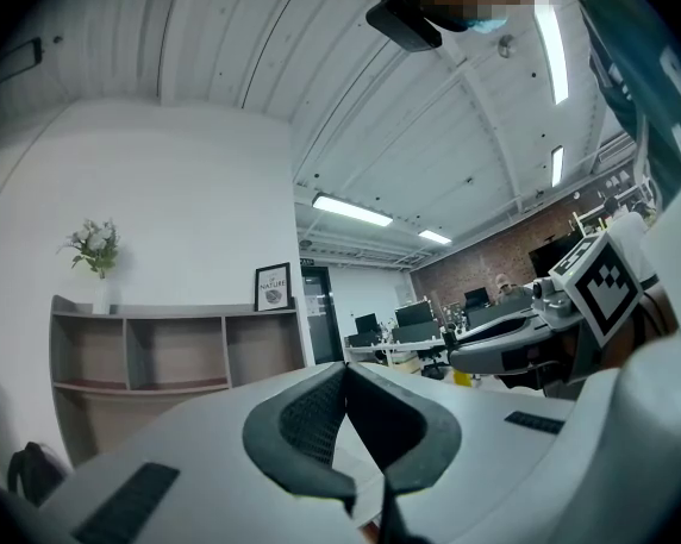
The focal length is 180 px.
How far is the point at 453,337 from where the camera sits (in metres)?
0.17

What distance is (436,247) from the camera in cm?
483.8

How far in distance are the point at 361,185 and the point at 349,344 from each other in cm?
317.3

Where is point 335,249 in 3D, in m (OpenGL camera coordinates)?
(-0.125, 0.527, -4.129)

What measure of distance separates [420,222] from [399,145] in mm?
2100

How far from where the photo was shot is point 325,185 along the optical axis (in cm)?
226.5

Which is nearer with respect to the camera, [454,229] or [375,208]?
[375,208]

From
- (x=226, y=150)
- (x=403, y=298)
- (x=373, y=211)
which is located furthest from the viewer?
(x=403, y=298)

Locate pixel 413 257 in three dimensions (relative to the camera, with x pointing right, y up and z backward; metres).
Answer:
(2.227, 0.442, -5.212)

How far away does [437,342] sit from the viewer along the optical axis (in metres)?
2.14

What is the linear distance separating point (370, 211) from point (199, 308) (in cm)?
210.3

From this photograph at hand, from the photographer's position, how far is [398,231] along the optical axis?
3769 mm

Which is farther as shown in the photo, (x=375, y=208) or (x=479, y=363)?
(x=375, y=208)

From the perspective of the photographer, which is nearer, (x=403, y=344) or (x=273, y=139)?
(x=273, y=139)

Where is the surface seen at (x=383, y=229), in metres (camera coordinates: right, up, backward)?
(0.890, 0.886, -3.573)

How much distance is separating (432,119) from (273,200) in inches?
77.29

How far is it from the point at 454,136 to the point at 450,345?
8.744 ft

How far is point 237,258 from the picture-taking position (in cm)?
73.1

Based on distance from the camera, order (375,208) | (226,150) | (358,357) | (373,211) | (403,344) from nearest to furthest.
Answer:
(226,150)
(373,211)
(403,344)
(375,208)
(358,357)

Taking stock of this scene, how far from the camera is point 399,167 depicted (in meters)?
2.15

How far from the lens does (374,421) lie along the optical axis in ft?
0.23

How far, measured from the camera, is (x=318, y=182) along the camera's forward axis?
2202 millimetres

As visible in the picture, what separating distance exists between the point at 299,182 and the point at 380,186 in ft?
3.82
